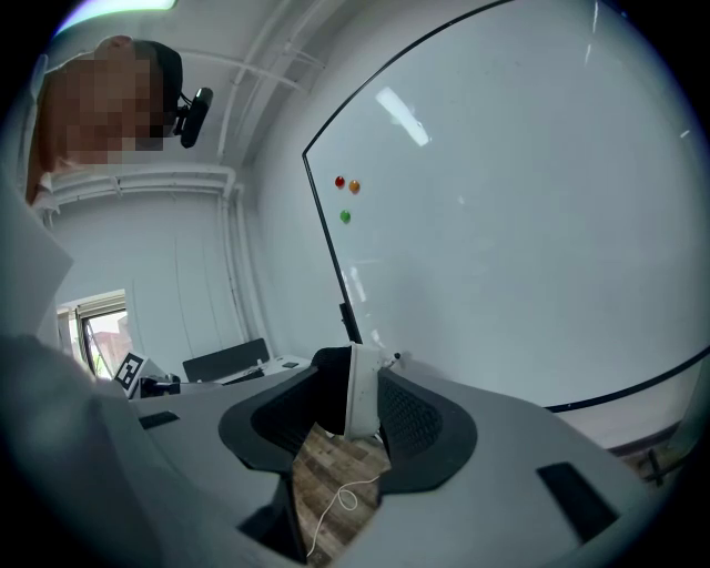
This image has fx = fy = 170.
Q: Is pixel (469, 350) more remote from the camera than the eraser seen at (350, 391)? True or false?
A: true
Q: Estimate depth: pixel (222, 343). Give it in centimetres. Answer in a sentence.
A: From where the picture was taken, pixel (222, 343) is about 132.9 cm away.
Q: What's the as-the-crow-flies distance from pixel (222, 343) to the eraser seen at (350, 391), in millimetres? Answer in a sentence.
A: The estimated distance from the eraser seen at (350, 391) to pixel (222, 343) is 1823 mm.
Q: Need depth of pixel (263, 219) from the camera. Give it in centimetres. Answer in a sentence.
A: In this image, the depth of pixel (263, 219) is roughly 175.6 cm.
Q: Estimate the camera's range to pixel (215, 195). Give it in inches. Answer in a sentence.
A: Looking through the camera, pixel (215, 195) is about 59.9 in away.
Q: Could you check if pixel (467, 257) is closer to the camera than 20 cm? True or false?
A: false
